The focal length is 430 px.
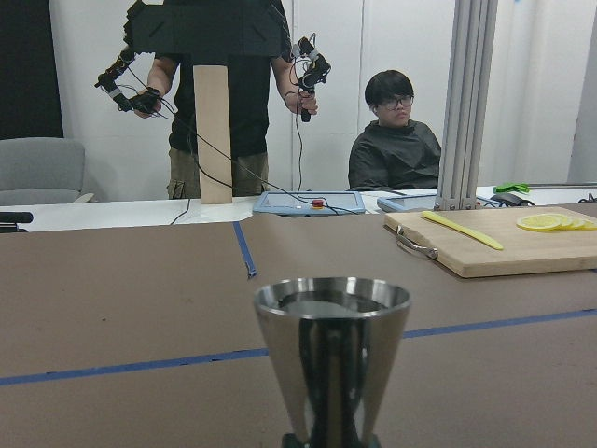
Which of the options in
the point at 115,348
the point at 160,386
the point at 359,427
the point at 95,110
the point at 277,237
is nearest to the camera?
the point at 359,427

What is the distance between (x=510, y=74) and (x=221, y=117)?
6.669ft

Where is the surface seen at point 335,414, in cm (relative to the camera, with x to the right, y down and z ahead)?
(1.5, 7.6, 17.4)

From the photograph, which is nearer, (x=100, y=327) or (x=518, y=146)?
(x=100, y=327)

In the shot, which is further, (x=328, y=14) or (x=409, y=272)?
(x=328, y=14)

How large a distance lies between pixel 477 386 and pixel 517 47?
8.889 feet

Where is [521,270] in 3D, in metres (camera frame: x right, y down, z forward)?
(0.256, 0.050, 0.498)

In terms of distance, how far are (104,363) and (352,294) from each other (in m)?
0.212

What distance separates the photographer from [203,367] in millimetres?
324

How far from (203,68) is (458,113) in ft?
2.489

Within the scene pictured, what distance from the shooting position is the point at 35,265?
52.5 cm

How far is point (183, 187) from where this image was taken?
5.433 feet

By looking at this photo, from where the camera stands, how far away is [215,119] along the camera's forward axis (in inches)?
49.14

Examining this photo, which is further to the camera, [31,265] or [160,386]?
[31,265]

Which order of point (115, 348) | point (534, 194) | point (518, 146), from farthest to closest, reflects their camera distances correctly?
1. point (518, 146)
2. point (534, 194)
3. point (115, 348)

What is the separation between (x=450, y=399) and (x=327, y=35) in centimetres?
254.3

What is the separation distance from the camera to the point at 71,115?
2.352 meters

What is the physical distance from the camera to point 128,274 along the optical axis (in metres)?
0.496

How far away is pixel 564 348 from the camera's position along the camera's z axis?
350 mm

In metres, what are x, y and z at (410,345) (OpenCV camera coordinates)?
(0.091, 0.097, 0.354)

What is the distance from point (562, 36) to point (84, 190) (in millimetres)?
2755

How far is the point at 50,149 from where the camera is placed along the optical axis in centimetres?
206.7

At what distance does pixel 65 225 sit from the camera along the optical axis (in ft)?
3.536
